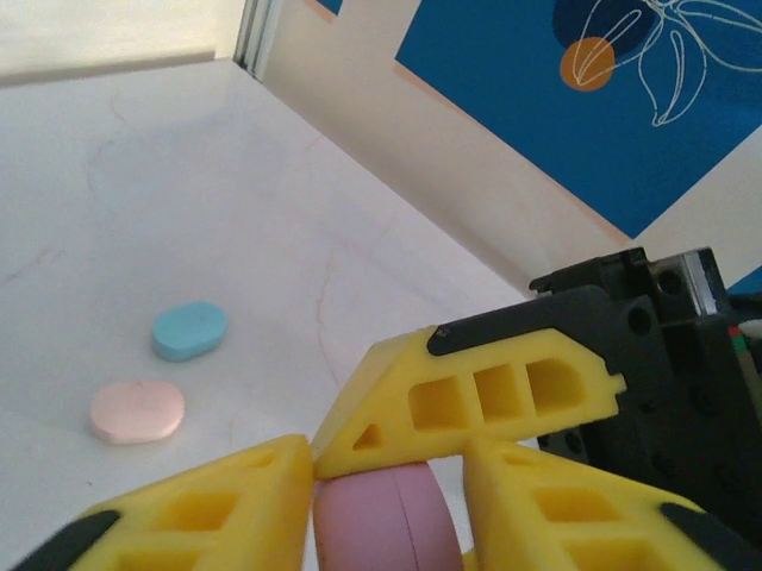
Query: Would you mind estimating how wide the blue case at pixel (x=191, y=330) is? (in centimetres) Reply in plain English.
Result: Roughly 6 cm.
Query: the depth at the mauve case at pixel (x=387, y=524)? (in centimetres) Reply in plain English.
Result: The camera is 8 cm from the mauve case at pixel (x=387, y=524).
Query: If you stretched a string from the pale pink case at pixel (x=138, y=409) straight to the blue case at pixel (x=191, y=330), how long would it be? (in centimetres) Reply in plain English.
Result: Best guess: 7 cm.
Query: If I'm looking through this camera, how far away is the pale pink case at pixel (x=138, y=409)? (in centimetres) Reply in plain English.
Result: 33 cm, roughly.
